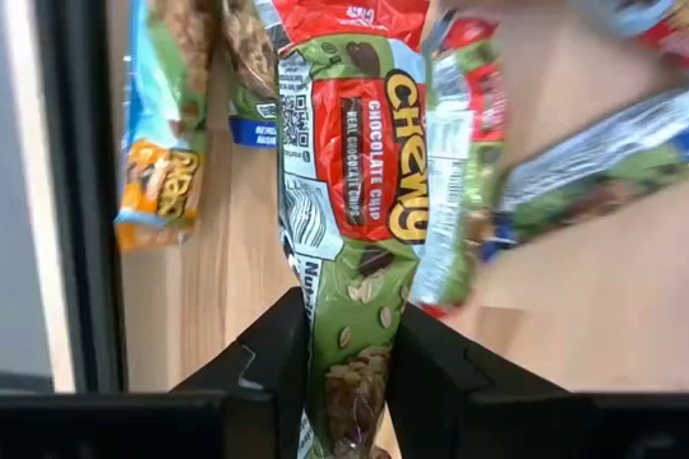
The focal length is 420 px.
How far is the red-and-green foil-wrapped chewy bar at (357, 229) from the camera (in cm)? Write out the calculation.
Physical span ≈ 2.9 cm
Edge pixels: (281, 229), (425, 229)
Span in the image = 425 − 281 = 144 px
Distance from the camera = focal length × physical span / span in the image = 420 × 2.9 / 144 = 8.5 cm
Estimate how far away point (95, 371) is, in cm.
21.7
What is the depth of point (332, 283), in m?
0.08
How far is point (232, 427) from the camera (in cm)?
3.7
